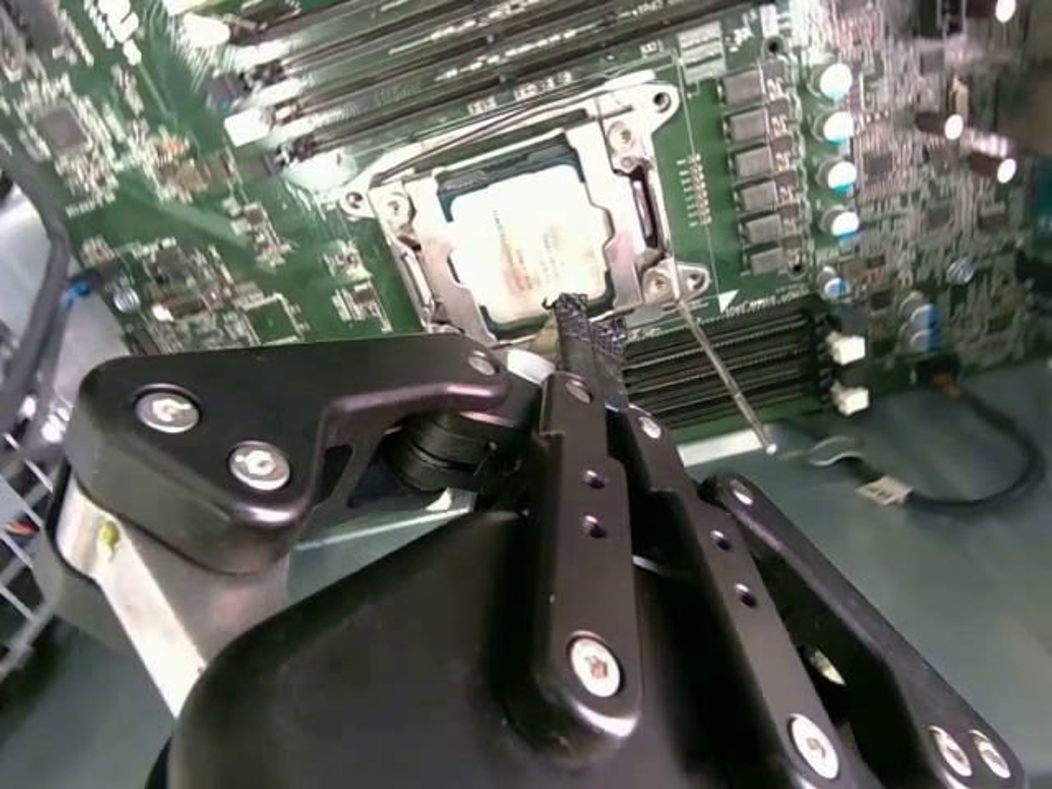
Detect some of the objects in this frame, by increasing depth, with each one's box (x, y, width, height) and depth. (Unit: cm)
black cable: [0, 140, 71, 294]; 17.8 cm
green motherboard: [0, 0, 1052, 411]; 19.4 cm

